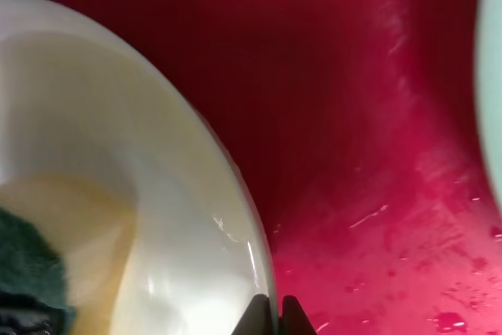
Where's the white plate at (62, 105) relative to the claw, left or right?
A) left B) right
A
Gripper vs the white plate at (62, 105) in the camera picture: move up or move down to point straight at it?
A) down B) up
B
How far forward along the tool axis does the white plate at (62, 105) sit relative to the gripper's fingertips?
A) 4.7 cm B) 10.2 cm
A
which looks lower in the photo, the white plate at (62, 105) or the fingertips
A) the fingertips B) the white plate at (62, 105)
A
